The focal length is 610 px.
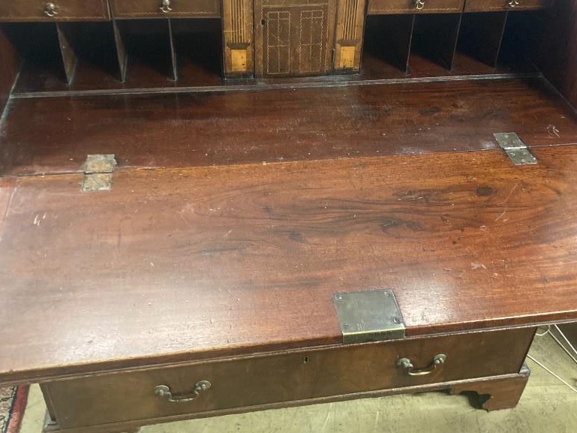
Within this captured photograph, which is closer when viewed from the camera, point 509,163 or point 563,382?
point 509,163

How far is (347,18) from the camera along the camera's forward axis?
144 cm

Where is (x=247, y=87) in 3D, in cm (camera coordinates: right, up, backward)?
(-10, 32, -150)

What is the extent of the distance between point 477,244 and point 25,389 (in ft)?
4.29

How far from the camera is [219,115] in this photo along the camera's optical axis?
1.42 metres

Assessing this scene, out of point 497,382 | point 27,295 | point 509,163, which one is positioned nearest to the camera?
point 27,295

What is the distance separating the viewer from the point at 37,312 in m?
0.96

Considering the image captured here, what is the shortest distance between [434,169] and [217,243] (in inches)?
19.6

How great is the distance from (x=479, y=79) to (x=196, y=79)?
2.40 feet

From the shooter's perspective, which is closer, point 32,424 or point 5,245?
point 5,245

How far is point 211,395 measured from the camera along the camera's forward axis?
136 centimetres

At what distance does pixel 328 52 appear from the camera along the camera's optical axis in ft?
4.91

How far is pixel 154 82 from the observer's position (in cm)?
149

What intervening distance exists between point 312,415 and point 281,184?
2.54 ft

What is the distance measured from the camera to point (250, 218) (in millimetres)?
1146

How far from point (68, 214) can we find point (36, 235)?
69mm

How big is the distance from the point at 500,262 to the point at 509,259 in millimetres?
19

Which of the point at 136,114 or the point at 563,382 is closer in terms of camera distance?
the point at 136,114

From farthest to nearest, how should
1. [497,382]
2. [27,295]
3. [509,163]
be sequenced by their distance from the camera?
[497,382]
[509,163]
[27,295]

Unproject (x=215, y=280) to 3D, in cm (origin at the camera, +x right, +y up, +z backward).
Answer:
(-12, -11, -103)

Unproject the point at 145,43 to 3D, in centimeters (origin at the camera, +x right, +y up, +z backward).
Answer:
(-38, 45, -160)

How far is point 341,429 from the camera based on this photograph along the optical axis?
1.66m

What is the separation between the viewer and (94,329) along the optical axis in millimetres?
946
